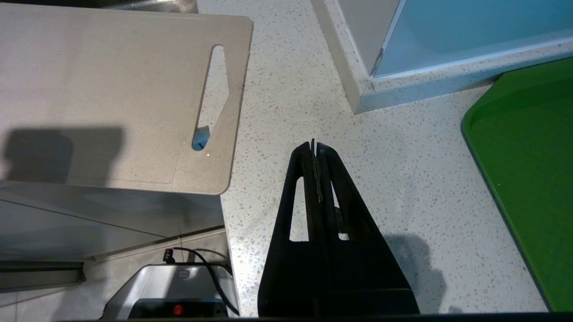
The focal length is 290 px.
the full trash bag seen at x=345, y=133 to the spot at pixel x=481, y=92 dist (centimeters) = No full trash bag in view
the speckled table seen at x=403, y=179 compared to the spot at pixel x=98, y=284, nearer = speckled table seen at x=403, y=179
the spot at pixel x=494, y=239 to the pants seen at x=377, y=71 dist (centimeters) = No pants visible
